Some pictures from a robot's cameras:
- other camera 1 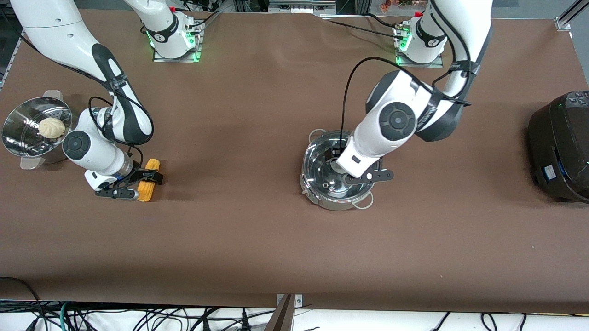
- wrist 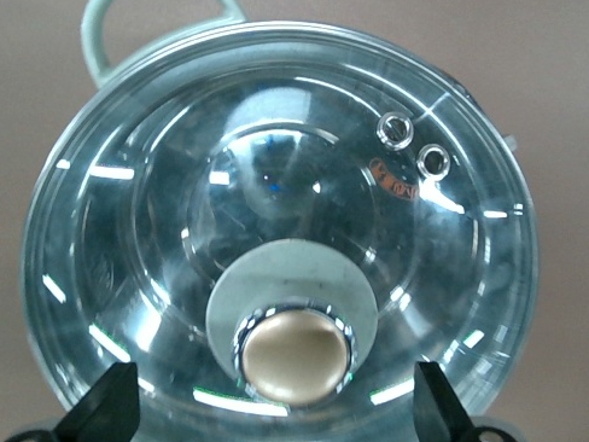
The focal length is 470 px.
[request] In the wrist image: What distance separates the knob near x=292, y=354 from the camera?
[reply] 166 mm
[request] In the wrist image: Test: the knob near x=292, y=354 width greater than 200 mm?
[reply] no
